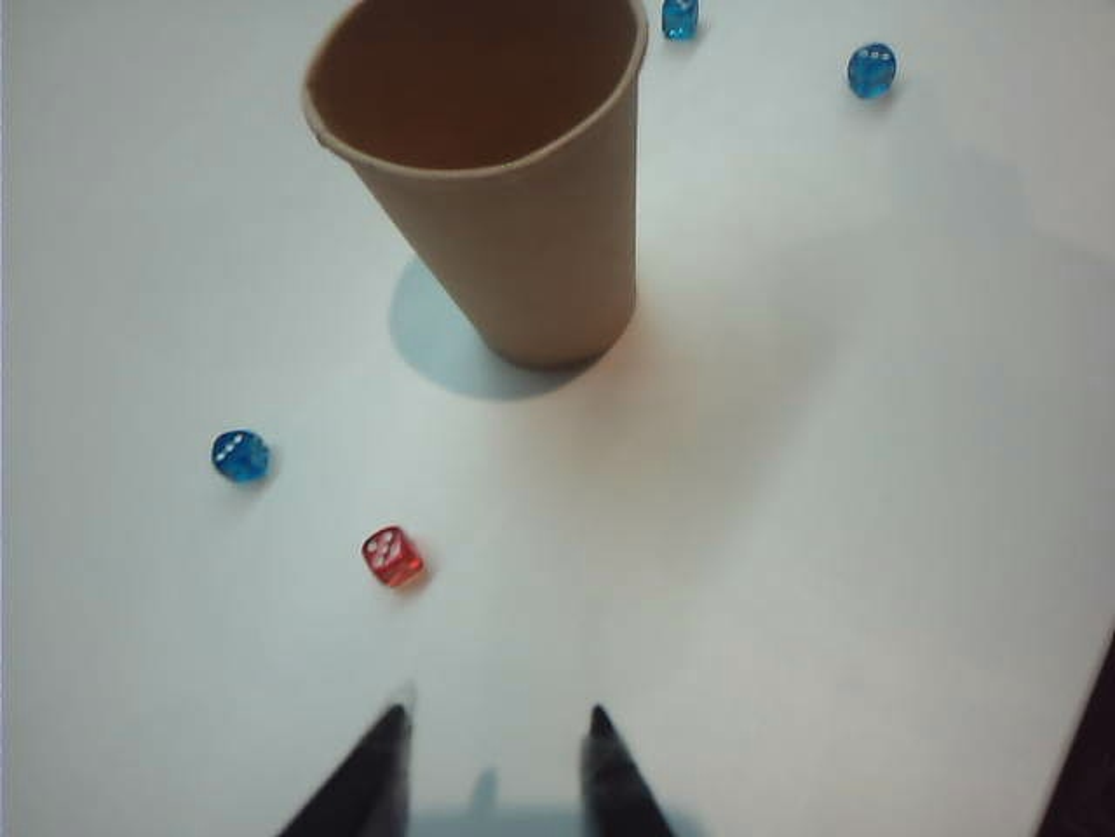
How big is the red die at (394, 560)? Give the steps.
Physical size ≈ 1.7 cm
Opposite edges: (374, 532), (411, 583)
Size in the image = √((411 - 374)² + (583 - 532)²) = 63 px
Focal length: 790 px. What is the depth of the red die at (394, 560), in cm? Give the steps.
Distance = focal length · physical size / size in the image = 790 · 1.7 / 63 = 21.3 cm
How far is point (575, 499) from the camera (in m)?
0.221
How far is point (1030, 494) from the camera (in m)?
0.199
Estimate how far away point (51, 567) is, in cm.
24.1
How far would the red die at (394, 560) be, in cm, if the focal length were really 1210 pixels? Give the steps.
Distance = focal length · physical size / size in the image = 1210 · 1.7 / 63 = 32.7 cm
